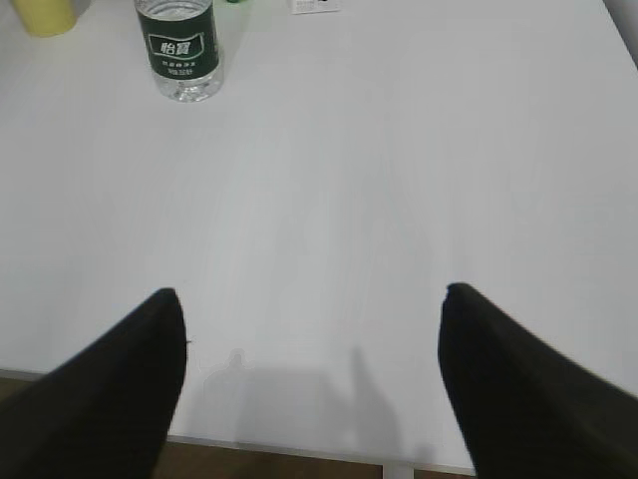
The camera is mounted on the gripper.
Question: How much should the claw move across and up or down to aim at the bottle at 177,27, in metres?
Answer: left 0.094 meters; up 0.054 meters

Question: Depth reading at the bottle at 177,27, in metres?
Answer: 0.352 meters

